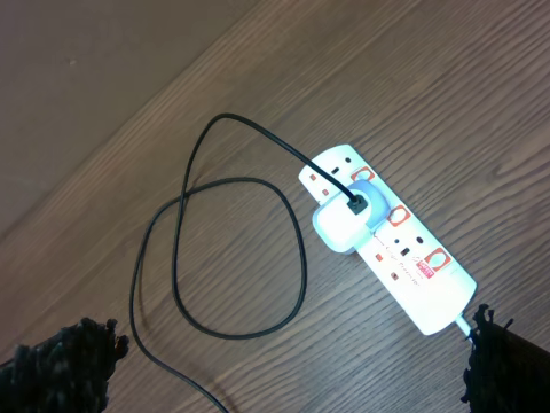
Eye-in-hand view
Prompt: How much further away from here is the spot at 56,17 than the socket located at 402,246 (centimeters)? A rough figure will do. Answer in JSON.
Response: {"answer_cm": 7}

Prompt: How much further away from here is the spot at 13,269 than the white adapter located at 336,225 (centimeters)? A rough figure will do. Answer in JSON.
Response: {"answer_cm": 25}

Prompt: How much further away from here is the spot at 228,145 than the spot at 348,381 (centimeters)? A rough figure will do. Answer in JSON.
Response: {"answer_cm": 12}

